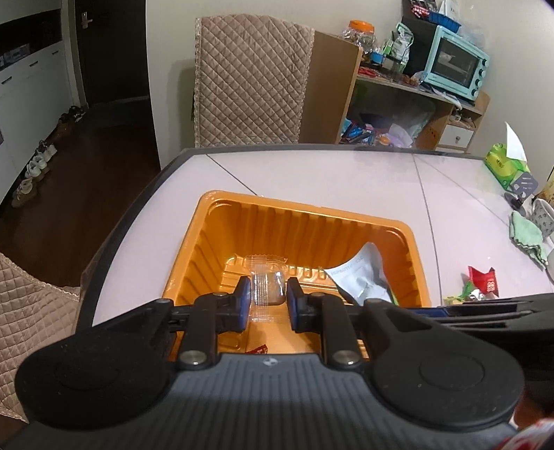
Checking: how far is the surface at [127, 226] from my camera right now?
About 287 mm from the camera.

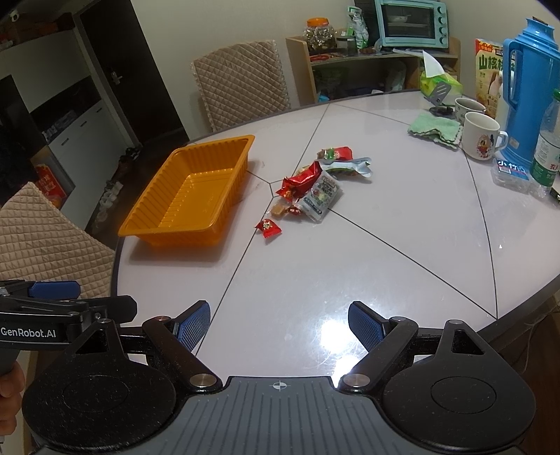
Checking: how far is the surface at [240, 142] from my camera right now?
About 532 mm from the camera.

